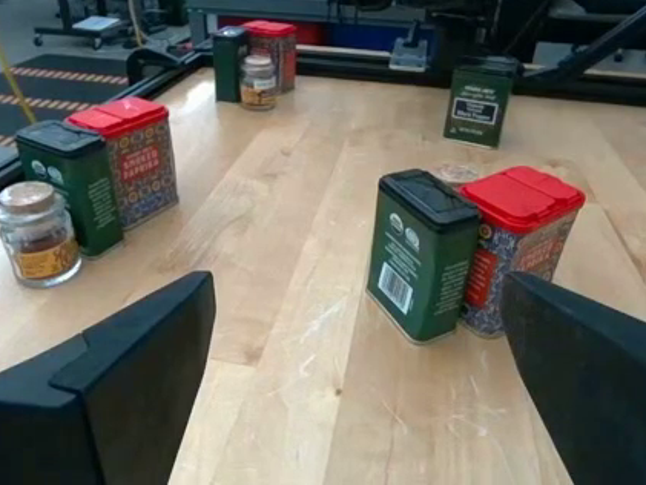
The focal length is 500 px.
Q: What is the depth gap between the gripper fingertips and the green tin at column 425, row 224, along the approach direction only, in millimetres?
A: 137 mm.
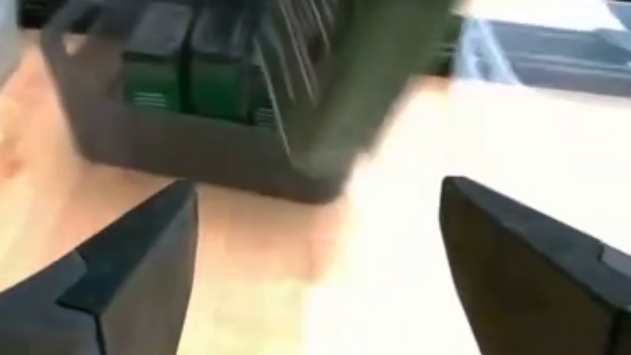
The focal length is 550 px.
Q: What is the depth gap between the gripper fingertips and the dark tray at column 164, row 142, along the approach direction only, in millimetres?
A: 193 mm.
